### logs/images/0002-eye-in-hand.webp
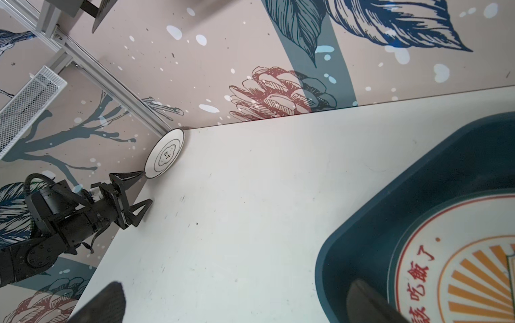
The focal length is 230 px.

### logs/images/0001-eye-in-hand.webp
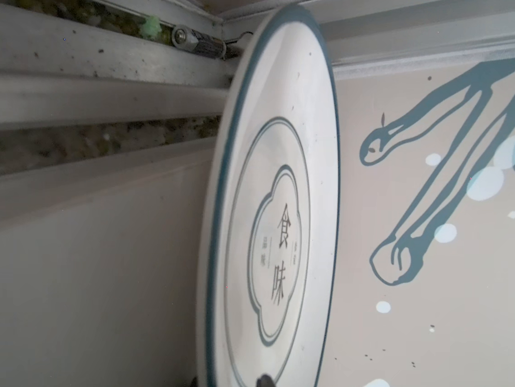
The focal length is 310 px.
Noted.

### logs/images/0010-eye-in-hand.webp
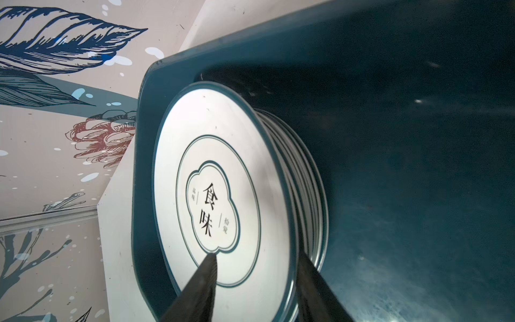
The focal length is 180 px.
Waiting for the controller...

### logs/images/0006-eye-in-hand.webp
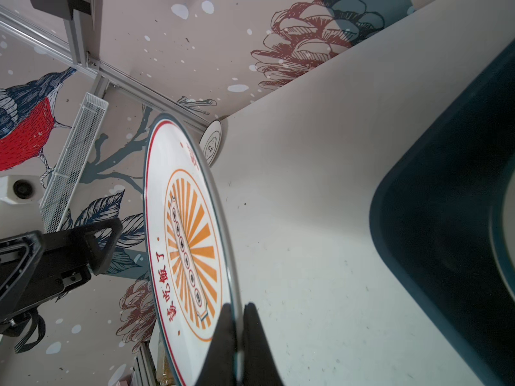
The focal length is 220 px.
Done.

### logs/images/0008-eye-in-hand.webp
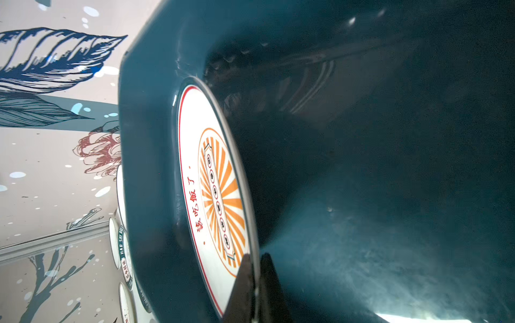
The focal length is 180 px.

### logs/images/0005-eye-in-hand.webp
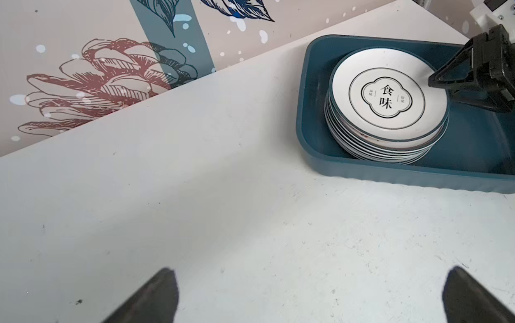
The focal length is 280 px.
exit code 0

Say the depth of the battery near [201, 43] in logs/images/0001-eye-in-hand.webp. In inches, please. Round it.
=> Looks like 6in.
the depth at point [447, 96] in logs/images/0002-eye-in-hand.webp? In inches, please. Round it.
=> 13in.
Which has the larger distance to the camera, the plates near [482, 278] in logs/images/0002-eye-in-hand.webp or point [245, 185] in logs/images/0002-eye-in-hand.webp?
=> I'd go with point [245, 185] in logs/images/0002-eye-in-hand.webp.
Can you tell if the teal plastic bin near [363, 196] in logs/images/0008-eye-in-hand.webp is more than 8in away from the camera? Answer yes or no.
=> No.
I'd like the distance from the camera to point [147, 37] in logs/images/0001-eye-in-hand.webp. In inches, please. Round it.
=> Somewhere near 5in.
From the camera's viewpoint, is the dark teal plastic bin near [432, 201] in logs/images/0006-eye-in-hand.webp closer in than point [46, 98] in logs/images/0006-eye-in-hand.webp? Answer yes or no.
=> Yes.
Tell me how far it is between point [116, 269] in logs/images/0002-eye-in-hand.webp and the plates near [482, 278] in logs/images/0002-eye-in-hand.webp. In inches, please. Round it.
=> That's roughly 26in.
